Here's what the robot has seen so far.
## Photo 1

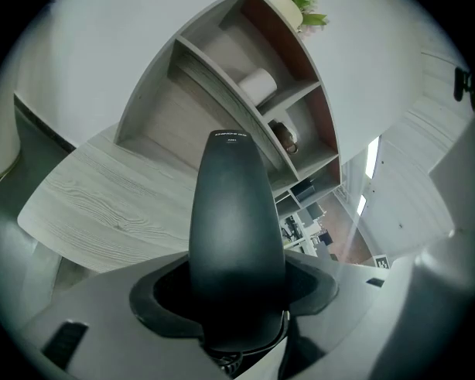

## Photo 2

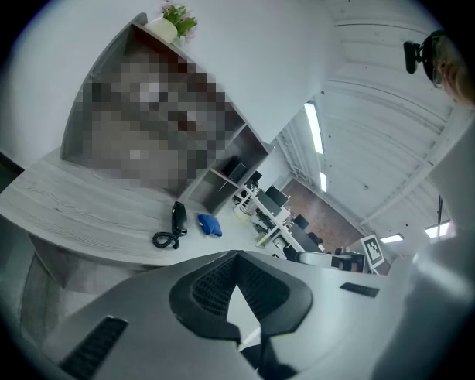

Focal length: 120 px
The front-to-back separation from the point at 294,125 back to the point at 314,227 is 48 inches.
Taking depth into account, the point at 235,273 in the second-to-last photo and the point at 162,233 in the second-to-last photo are 11 inches apart.
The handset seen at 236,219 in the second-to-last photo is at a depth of 3 inches.
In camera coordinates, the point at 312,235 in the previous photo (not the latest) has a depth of 85 inches.
